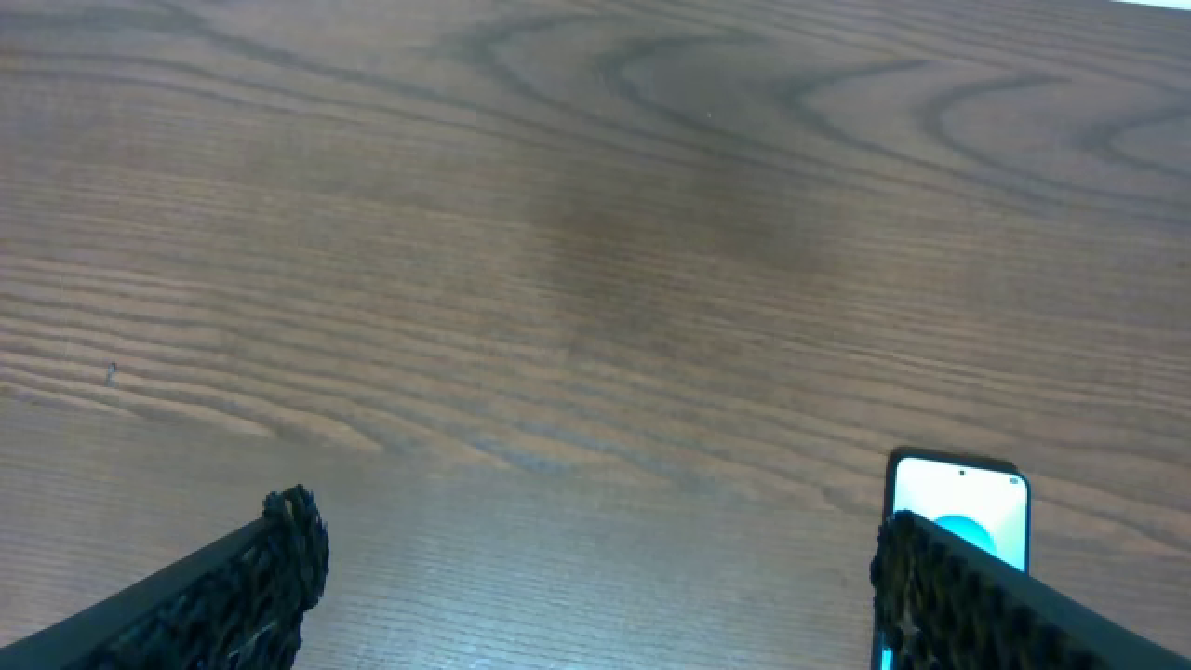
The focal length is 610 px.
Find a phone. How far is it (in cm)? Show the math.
Position in the image: (964, 492)
Edge pixels: (886, 466), (1029, 522)
Size in the image = √((1029 - 886)² + (522 - 466)²) = 154 px
Actual size ≈ 7.9 cm
Depth = focal length · actual size / size in the image = 610 · 7.9 / 154 = 31.3 cm
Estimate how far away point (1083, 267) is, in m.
0.361
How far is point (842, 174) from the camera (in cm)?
36.9
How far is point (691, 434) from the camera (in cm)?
33.5
